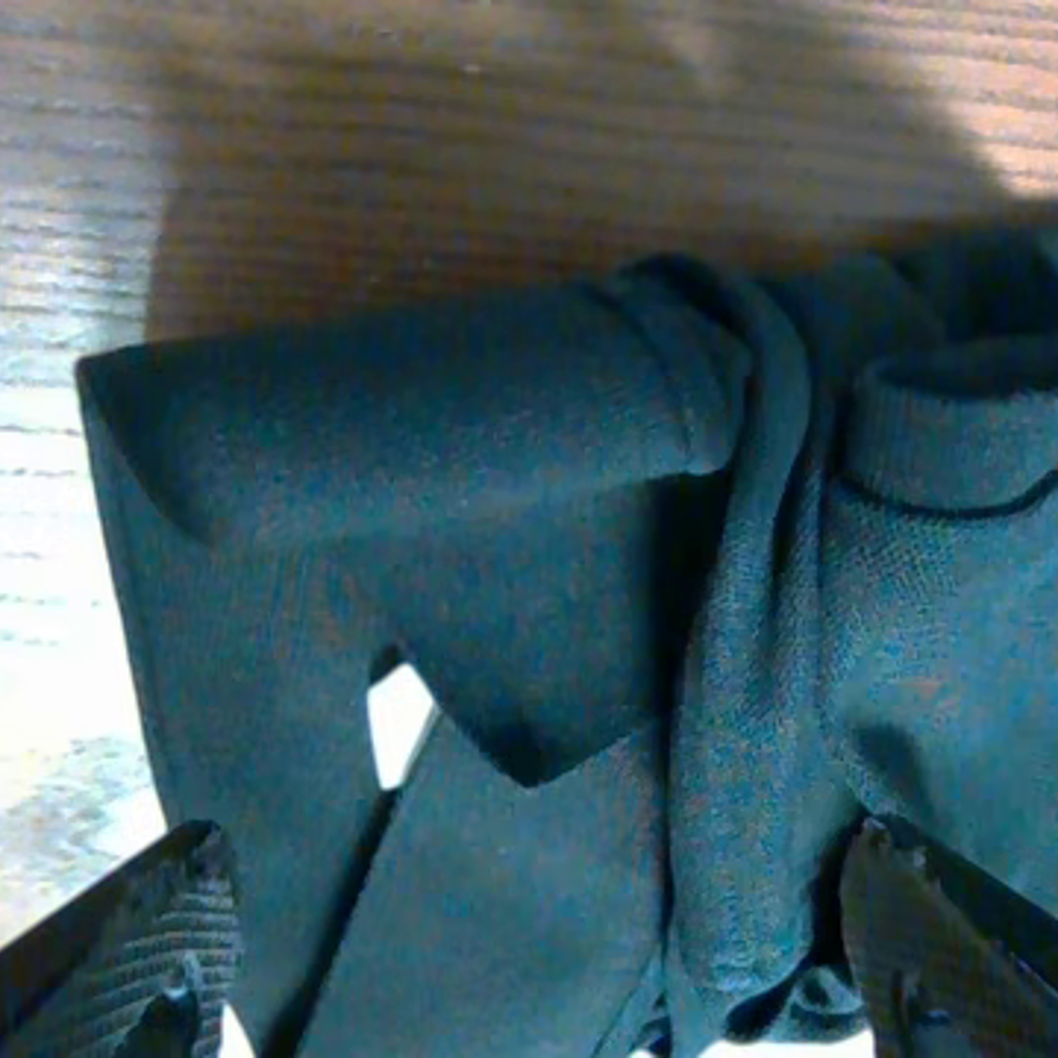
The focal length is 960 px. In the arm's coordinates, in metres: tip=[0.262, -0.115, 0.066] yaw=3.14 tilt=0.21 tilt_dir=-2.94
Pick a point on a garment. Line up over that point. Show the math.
Garment: at (959, 533)
Going straight down, the gripper lands at: (466, 615)
Error right in the picture ≈ 0.070 m
Error up in the picture ≈ 0.014 m
Picture right, in the arm's axes = (cos(yaw), sin(yaw)) = (cos(3.14), sin(3.14)) = (-1.000, 0.002)
Picture up, in the arm's axes = (-sin(yaw), cos(yaw)) = (-0.002, -1.000)
Move = error right × picture right + error up × picture up = 0.070 × (-1.000, 0.002) + 0.014 × (-0.002, -1.000) = (-0.070, -0.014) m
New position = tip + move = (0.262, -0.115) + (-0.070, -0.014) = (0.192, -0.129) m
Length of the move = √((-0.070)² + (-0.014)²) = 0.071 m
Lined up before the move (within 0.02 m)? 0.071 ≥ 0.02, so no
